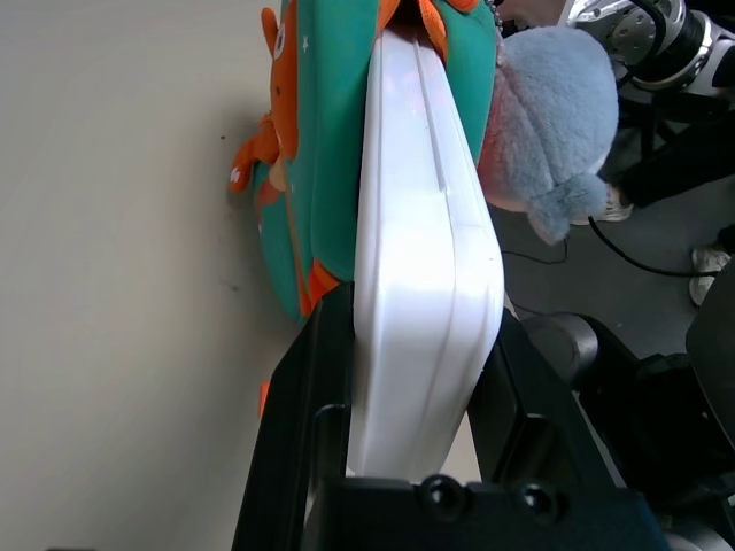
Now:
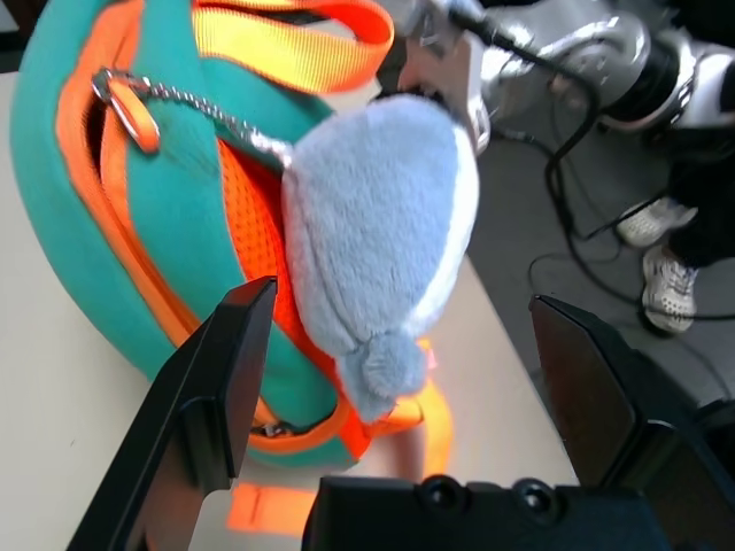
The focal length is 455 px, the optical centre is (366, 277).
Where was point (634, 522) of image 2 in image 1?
on the gripper
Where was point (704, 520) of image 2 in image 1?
on the gripper
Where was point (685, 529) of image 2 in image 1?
on the gripper
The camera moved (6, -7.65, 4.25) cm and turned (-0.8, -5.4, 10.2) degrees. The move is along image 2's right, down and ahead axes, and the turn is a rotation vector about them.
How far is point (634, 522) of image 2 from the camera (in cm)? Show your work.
In image 1: it moves with the camera, so can't triangulate
Estimated depth ≈ 5.8 cm
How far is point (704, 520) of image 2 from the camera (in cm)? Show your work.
In image 1: it moves with the camera, so can't triangulate
Estimated depth ≈ 6.8 cm
